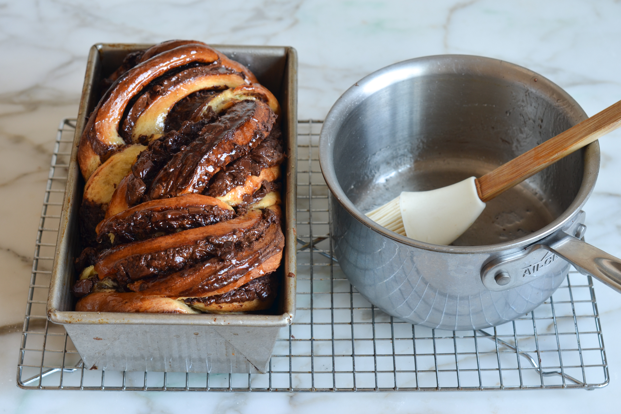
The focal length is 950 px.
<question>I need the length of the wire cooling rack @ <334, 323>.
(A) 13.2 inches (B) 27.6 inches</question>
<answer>A</answer>
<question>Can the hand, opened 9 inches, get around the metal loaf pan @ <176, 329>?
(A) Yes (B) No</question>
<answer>A</answer>
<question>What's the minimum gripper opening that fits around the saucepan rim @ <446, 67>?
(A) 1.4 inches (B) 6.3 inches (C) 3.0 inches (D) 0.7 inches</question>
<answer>B</answer>
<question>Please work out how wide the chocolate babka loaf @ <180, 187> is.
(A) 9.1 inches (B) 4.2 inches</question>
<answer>B</answer>
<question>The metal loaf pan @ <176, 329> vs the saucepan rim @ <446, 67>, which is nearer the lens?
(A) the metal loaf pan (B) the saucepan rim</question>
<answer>A</answer>
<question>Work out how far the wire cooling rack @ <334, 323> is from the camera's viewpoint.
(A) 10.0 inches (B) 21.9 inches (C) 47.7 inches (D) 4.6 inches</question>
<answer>B</answer>
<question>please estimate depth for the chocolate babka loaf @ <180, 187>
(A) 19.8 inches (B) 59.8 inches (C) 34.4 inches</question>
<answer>A</answer>
